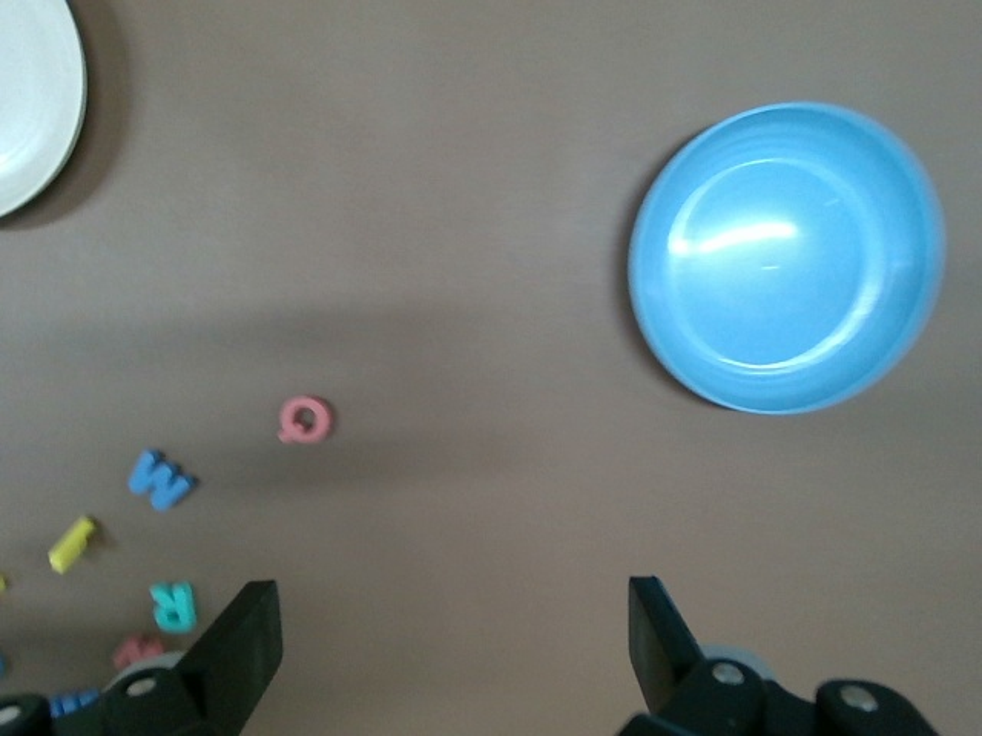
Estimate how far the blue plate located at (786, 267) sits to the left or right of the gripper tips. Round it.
right by 21cm
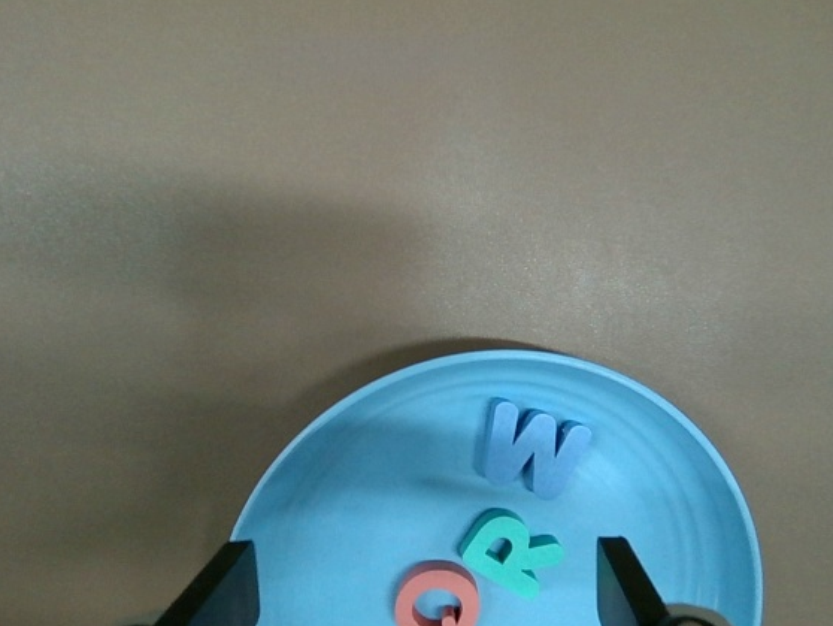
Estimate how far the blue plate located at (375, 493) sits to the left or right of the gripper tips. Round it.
left by 2cm
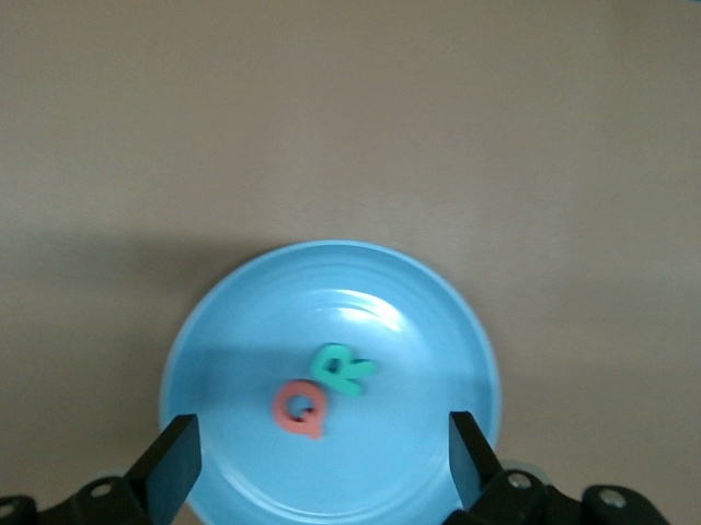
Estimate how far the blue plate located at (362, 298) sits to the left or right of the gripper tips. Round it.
right by 2cm
